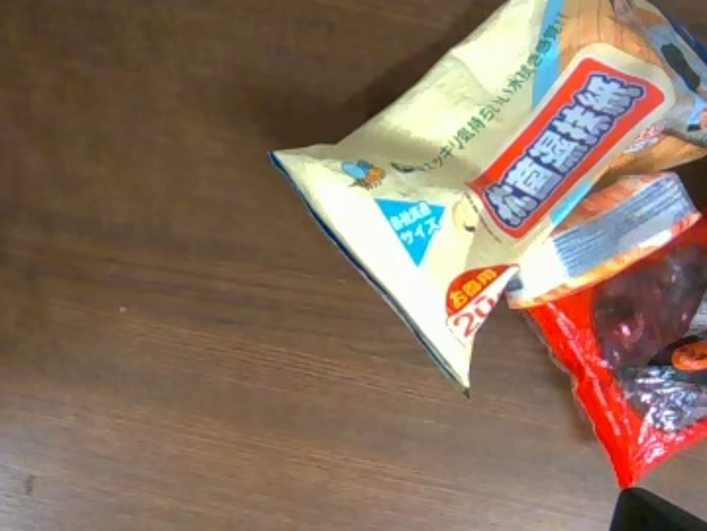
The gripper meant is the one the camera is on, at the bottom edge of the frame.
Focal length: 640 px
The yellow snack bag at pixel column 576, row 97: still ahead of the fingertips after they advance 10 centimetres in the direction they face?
Yes.

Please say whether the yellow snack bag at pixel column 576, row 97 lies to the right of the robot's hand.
Yes.

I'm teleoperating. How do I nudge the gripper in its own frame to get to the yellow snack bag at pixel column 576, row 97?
Right: 12.2 centimetres / up: 3.1 centimetres / forward: 22.1 centimetres.

